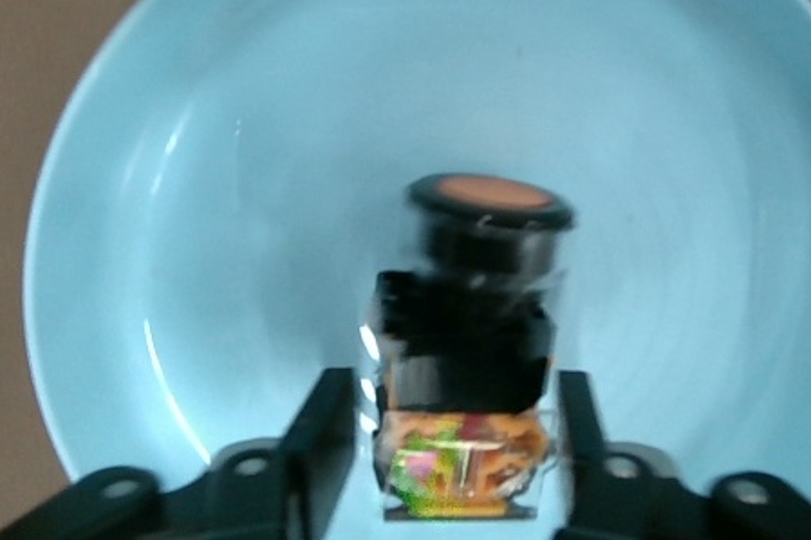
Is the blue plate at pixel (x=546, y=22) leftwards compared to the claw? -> no
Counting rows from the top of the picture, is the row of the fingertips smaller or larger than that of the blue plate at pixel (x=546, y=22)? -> larger
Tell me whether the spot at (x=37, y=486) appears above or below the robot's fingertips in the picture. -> below
